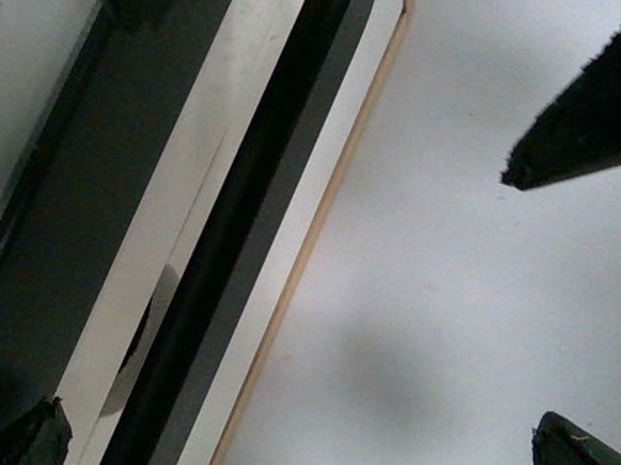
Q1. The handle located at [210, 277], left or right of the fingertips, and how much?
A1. Left: 13 millimetres.

